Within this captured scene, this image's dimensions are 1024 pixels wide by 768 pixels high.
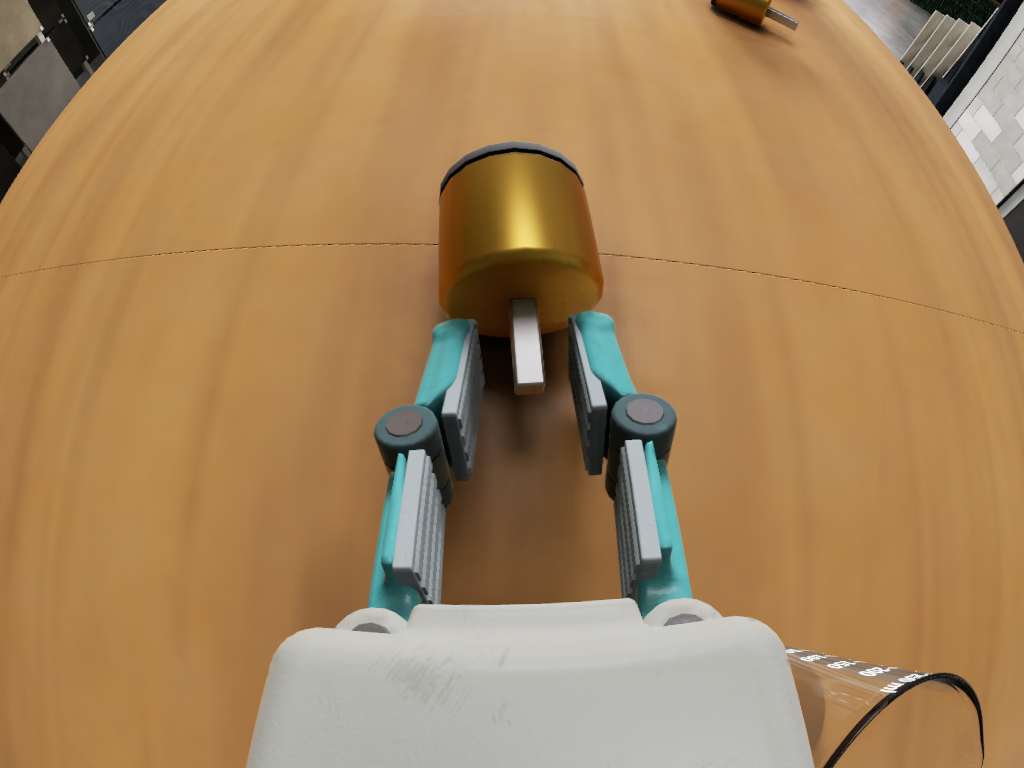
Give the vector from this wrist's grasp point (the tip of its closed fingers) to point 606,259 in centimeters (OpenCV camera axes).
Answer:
(3.6, -5.1, 5.6)

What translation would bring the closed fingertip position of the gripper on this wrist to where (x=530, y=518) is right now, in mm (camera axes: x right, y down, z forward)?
(2, 48, 19)

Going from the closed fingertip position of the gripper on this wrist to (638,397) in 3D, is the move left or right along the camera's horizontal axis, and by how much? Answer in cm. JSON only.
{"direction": "right", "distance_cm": 2.5}

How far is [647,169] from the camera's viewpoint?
0.214 meters

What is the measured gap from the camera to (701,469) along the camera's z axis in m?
0.162

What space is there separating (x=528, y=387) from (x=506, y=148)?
0.079 metres

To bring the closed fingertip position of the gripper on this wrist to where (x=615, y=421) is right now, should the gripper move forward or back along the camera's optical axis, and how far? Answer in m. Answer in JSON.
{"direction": "back", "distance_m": 0.036}

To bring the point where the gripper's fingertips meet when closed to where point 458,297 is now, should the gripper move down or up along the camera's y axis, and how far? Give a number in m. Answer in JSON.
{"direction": "up", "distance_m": 0.025}

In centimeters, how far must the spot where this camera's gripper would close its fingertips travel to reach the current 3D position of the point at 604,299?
6.8

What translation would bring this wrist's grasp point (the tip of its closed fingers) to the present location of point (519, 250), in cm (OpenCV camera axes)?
(-0.2, -3.5, -0.8)

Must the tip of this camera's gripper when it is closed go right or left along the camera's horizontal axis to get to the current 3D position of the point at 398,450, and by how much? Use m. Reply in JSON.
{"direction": "left", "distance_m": 0.028}

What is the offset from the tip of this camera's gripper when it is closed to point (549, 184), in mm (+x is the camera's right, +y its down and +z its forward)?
(8, -61, 3)

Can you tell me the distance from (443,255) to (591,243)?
0.154ft

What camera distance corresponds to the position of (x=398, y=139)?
21.8 cm

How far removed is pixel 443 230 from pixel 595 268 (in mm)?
51

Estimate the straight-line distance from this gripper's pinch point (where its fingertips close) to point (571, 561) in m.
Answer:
0.065

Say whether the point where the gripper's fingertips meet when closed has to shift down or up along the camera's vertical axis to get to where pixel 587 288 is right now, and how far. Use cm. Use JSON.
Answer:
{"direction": "up", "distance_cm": 2.8}

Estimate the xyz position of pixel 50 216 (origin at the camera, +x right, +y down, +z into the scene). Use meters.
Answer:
(-0.337, -0.122, 0.210)

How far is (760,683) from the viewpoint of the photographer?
4.2cm

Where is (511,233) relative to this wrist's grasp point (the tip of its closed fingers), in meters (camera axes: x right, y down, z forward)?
(-0.004, -0.041, -0.006)
